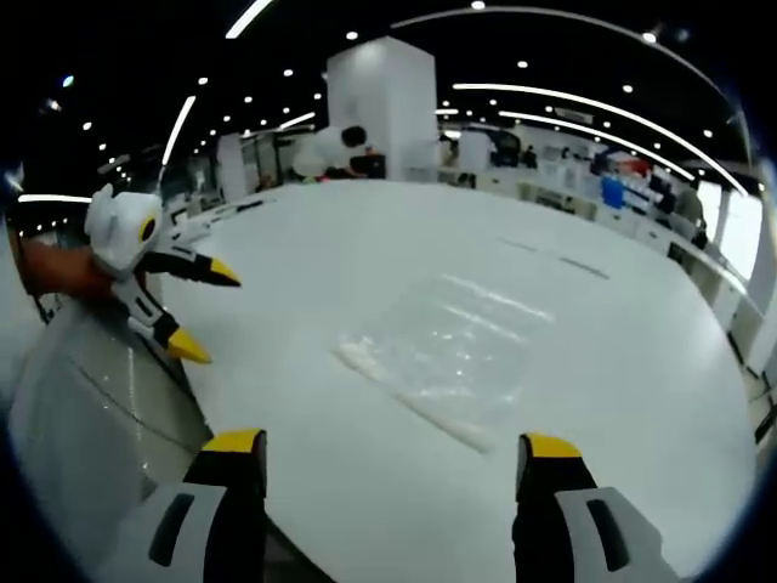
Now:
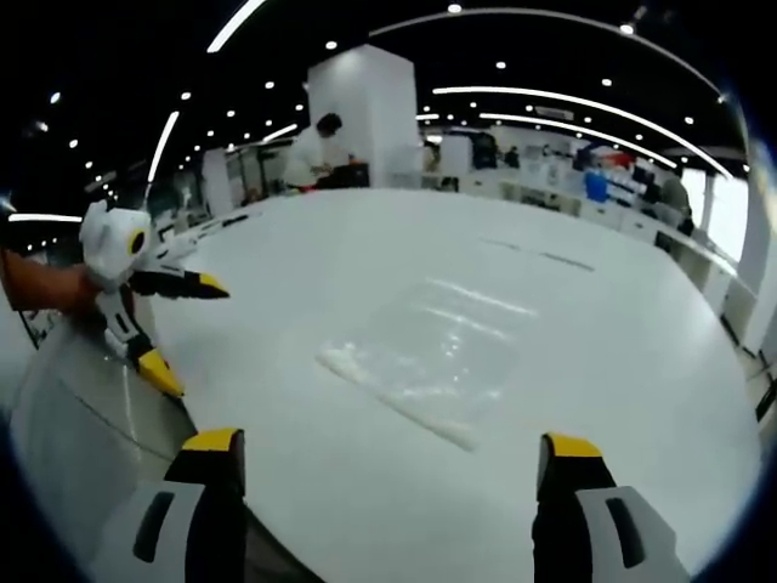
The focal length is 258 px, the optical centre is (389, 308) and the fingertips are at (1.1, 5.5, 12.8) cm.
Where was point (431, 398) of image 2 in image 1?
[447, 399]
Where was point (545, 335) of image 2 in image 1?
[559, 340]
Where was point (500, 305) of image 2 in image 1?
[516, 307]
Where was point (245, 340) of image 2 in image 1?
[259, 330]
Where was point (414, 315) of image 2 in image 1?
[430, 312]
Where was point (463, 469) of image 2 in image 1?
[476, 473]
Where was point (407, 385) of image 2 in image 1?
[423, 385]
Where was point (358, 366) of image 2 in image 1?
[375, 362]
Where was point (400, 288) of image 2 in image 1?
[416, 284]
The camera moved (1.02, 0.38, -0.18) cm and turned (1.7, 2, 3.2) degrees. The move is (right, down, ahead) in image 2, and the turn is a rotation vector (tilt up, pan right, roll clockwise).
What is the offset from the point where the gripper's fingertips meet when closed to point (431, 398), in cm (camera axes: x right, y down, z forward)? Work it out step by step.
Same point in image 1: (447, 399)
Lens distortion: too large to triangulate
Estimated depth ≈ 20.4 cm
Right of the camera ≈ 3.5 cm
Down from the camera ≈ 7.5 cm
Offset = (right, down, depth) − fingertips = (3.5, 7.5, 20.4) − (1.1, 5.5, 12.8) = (2.4, 2.0, 7.6) cm
Between the fingers? no
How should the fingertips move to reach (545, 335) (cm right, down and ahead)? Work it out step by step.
Same point in image 1: (559, 340)
Lens distortion: too large to triangulate
Estimated depth ≈ 25.4 cm
Right of the camera ≈ 17.8 cm
Down from the camera ≈ 3.1 cm
Offset = (right, down, depth) − fingertips = (17.8, 3.1, 25.4) − (1.1, 5.5, 12.8) = (16.7, -2.4, 12.6) cm
Between the fingers? no
